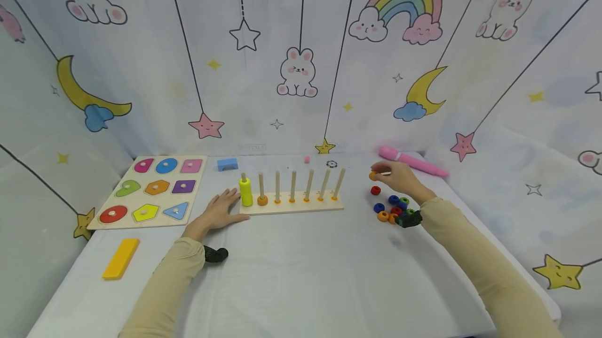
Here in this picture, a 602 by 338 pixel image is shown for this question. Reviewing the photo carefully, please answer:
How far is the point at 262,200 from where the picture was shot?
60.0 cm

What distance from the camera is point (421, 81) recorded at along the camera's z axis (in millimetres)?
657

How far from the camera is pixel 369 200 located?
653 mm

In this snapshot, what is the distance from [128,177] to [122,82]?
0.952 feet

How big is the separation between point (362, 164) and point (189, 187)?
57.3 cm

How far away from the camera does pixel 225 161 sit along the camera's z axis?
2.350ft

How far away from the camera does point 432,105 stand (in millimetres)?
721

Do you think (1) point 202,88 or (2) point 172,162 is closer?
(1) point 202,88

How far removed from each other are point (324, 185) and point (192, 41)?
1.633 ft

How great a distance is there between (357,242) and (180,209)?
1.513 feet

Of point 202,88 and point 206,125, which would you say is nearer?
point 202,88

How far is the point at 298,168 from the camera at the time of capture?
75.4 centimetres

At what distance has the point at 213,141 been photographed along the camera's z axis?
0.72 meters

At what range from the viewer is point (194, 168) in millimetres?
706

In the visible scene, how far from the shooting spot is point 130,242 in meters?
0.50

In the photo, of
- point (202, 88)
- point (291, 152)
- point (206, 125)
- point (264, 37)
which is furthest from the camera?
point (291, 152)

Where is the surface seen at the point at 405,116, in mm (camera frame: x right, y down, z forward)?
(356, -196, 744)

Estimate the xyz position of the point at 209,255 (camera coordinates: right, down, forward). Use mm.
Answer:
(-184, 199, 456)

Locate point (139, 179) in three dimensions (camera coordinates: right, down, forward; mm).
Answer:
(-466, 33, 646)

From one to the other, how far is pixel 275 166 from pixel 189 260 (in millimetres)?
424

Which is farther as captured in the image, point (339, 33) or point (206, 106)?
point (206, 106)

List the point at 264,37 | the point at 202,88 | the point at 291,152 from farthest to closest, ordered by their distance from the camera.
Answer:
the point at 291,152, the point at 202,88, the point at 264,37

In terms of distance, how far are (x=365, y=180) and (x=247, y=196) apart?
0.39m
